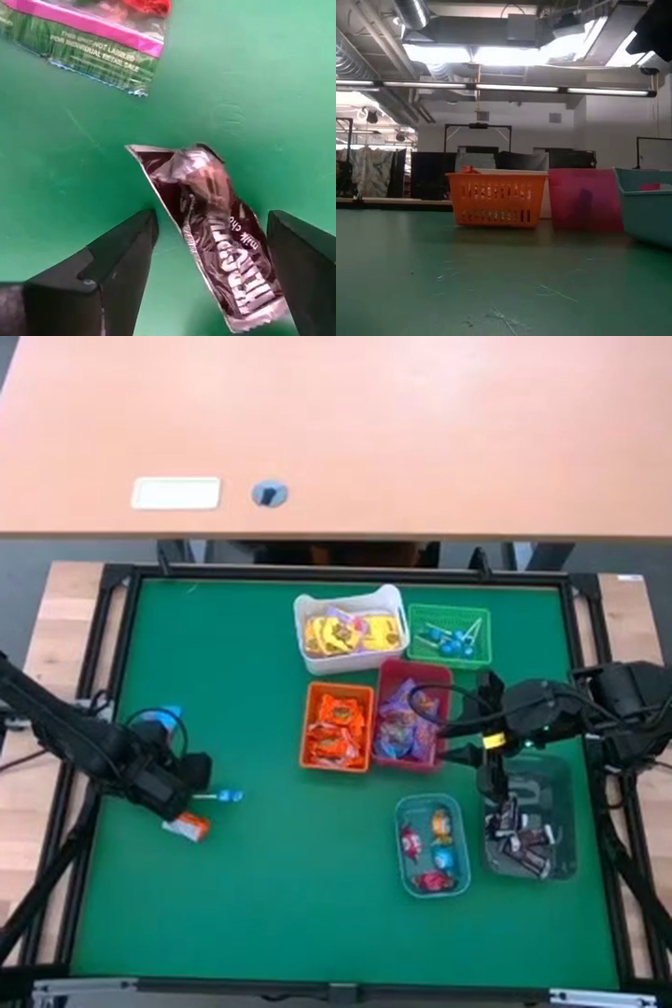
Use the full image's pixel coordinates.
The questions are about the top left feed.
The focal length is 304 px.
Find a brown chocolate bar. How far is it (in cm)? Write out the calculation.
Location: (212, 228)
Edge pixels: (186, 242), (249, 207)
Apparent size = sqrt((249 - 186)^2 + (242 - 207)^2) = 72 px
True size: about 2.5 cm
Distance from the camera = focal length * true size / apparent size = 304 * 2.5 / 72 = 10.6 cm
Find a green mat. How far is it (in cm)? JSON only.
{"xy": [320, 102], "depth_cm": 10.9}
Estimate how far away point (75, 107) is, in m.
0.10
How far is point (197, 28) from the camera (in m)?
0.10
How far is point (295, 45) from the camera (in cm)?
10.3
